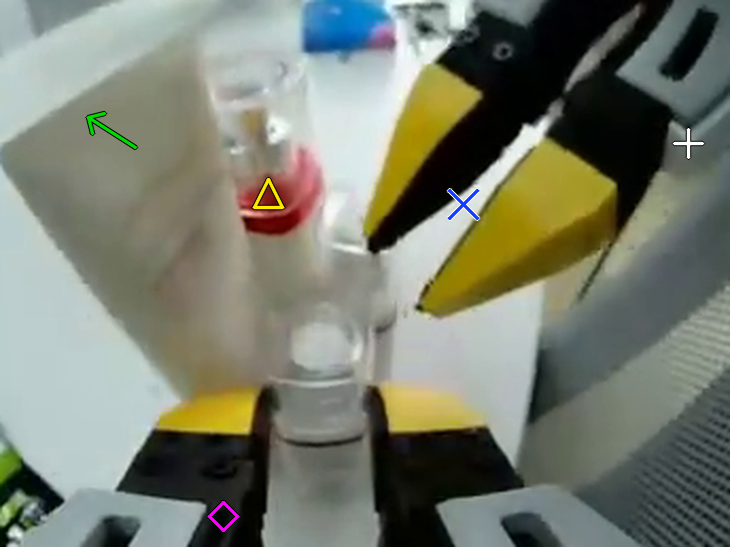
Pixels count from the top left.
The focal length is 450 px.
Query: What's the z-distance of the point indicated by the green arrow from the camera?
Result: 66 mm.
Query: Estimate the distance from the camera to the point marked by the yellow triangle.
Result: 137 mm.
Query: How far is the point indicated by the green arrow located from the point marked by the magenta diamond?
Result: 73 mm.
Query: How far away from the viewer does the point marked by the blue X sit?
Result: 337 mm.
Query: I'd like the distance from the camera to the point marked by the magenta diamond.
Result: 63 mm.
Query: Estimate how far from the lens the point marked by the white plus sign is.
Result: 74 mm.
